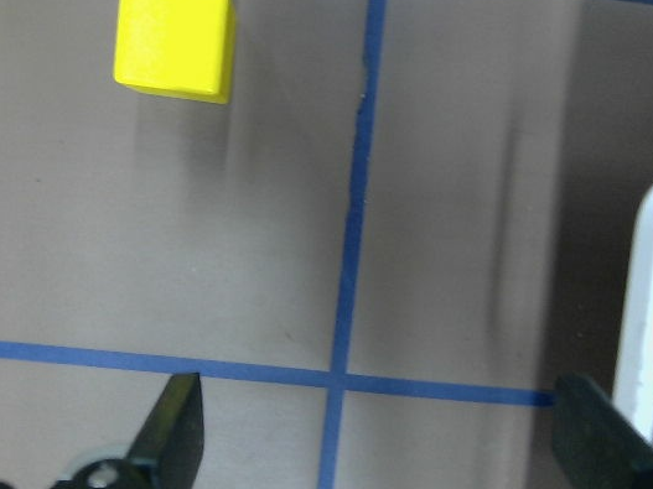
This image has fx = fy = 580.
The straight-line distance between the gripper tips and the block at [175, 25] is 7 inches.
